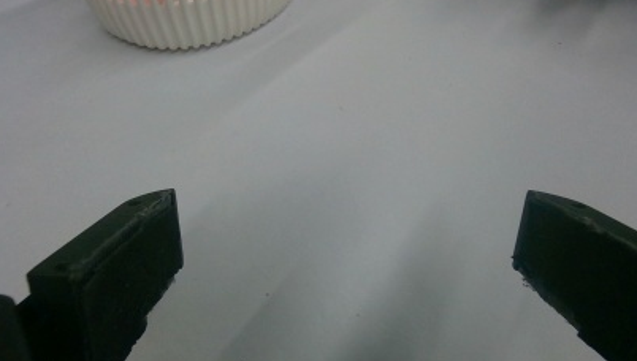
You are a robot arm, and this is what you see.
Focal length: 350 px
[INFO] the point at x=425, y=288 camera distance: 137 millimetres
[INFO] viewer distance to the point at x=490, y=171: 175 millimetres
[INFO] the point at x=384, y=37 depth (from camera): 245 millimetres
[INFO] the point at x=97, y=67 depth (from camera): 211 millimetres
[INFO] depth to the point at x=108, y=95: 196 millimetres
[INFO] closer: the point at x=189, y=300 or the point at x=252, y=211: the point at x=189, y=300
